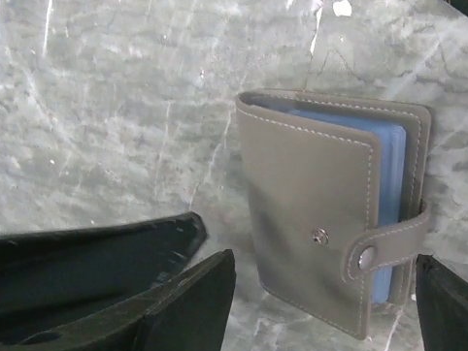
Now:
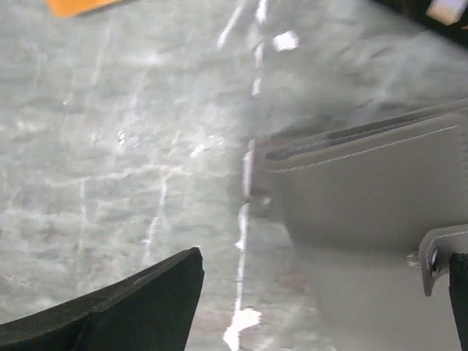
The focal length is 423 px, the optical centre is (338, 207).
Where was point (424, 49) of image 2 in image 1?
[463, 32]
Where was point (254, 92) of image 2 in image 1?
[311, 50]
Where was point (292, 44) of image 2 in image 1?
[347, 11]
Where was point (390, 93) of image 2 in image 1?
[427, 68]
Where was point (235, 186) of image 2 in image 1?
hidden
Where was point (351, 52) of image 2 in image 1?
[397, 25]
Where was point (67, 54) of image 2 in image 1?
out of view
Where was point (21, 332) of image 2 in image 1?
on the gripper
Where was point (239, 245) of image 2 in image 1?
hidden
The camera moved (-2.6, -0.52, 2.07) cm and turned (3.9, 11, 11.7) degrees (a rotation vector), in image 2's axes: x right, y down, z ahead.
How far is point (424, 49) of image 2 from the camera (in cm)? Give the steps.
Same point in image 1: (463, 32)
Lens distortion: small
Without the rotation = (463, 32) rotated by (-3.9, -11, -11.7) degrees = (344, 57)
Parallax in x = 344 − 424 = -80 px
Pixels from centre = 344 − 338 = 6 px
Depth = (focal length × move right − pixels from centre × move ahead) ÷ parallax = (423 × (-2.6) − 6 × 2.07) ÷ (-80) = (-1099.8 − 12.42) ÷ (-80) = -1112.22 ÷ (-80) = 13.9 cm
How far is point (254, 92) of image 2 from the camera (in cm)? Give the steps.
Same point in image 1: (311, 50)
Lens distortion: small
Without the rotation = (311, 50) rotated by (-3.9, -11, -11.7) degrees = (200, 94)
Parallax in x = 200 − 254 = -54 px
Pixels from centre = 200 − 338 = -138 px
Depth = (focal length × move right − pixels from centre × move ahead) ÷ parallax = (423 × (-2.6) − (-138) × 2.07) ÷ (-54) = (-1099.8 − (-285.66)) ÷ (-54) = -814.14 ÷ (-54) = 15.1 cm
